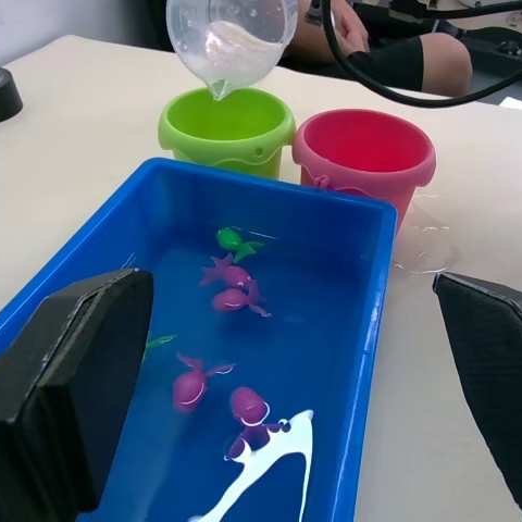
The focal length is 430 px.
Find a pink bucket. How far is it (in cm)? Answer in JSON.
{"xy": [363, 151], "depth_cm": 40.7}
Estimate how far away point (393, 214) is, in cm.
30.1
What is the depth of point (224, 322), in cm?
29.9
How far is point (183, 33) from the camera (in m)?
0.342
